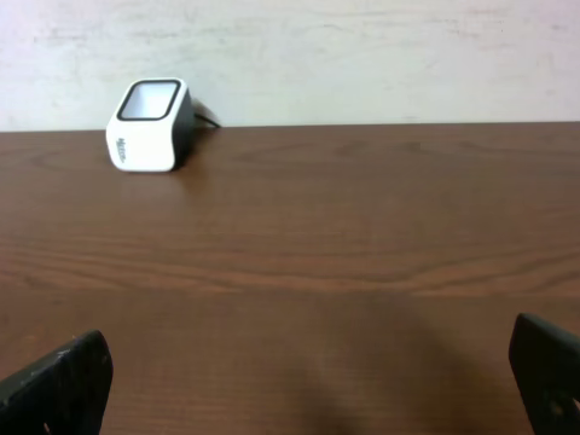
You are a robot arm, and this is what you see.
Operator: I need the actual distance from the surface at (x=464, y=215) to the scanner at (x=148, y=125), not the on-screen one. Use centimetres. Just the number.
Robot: 37.9
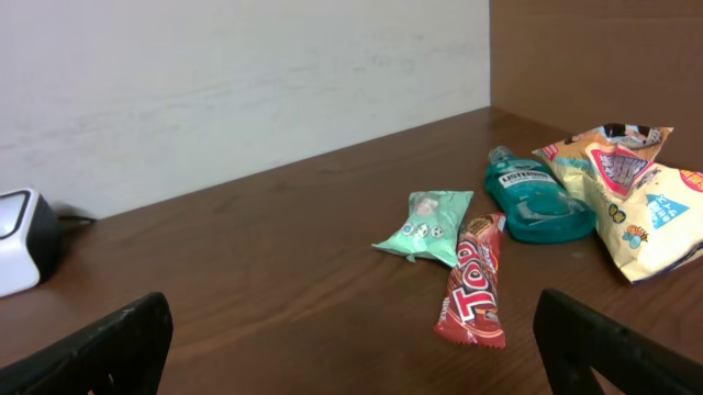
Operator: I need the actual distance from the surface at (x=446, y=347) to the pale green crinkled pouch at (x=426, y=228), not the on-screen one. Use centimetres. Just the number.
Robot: 11.7
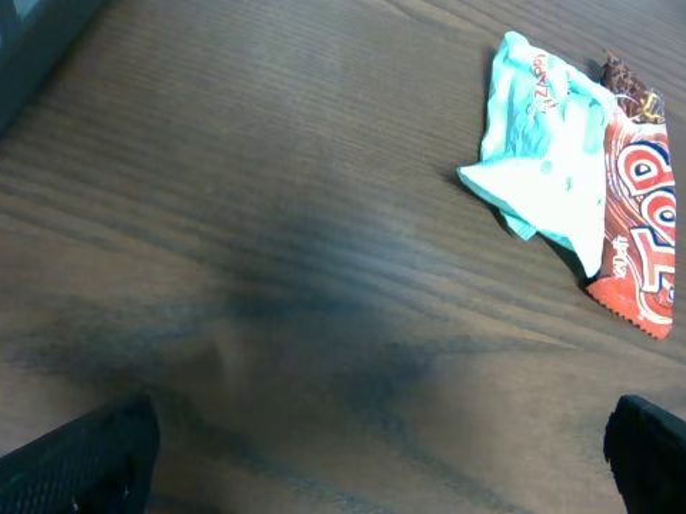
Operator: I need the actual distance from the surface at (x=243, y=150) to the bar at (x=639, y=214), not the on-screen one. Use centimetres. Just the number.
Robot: 20.0
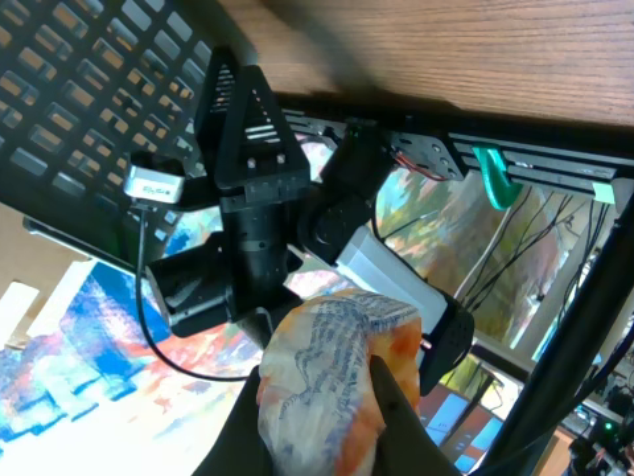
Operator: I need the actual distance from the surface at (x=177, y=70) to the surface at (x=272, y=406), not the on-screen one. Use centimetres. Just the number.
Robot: 41.7
